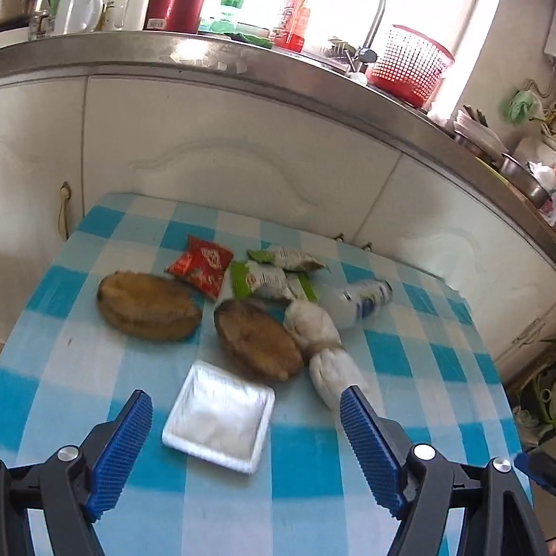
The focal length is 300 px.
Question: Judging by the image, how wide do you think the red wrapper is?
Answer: My estimate is 4.5 cm.

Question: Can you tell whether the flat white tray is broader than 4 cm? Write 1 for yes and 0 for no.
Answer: 1

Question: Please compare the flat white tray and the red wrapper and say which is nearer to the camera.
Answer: That would be the flat white tray.

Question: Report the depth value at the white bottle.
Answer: Maybe 26.1 cm.

